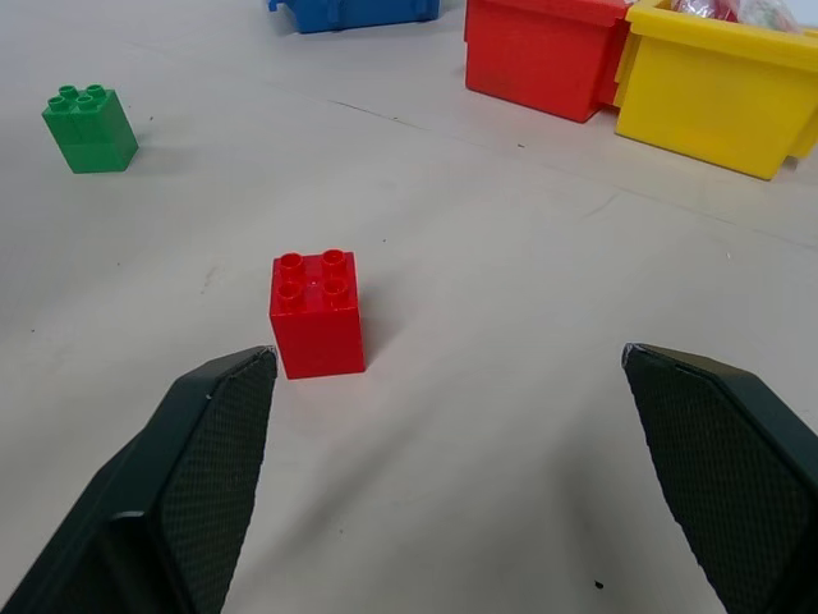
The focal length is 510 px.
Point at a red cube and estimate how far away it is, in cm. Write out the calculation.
Position in the image: (316, 315)
Edge pixels: (308, 255), (321, 376)
Size in the image = sqrt((321 - 308)^2 + (376 - 255)^2) = 122 px
Actual size ≈ 4.3 cm
Depth = focal length * actual size / size in the image = 510 * 4.3 / 122 = 18.0 cm
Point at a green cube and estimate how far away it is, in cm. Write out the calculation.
Position in the image: (88, 127)
Edge pixels: (57, 144), (124, 114)
Size in the image = sqrt((124 - 57)^2 + (144 - 114)^2) = 73 px
Actual size ≈ 3.9 cm
Depth = focal length * actual size / size in the image = 510 * 3.9 / 73 = 27.2 cm
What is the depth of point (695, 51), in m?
0.28
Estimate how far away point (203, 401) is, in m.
0.07
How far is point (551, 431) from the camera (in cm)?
16.2
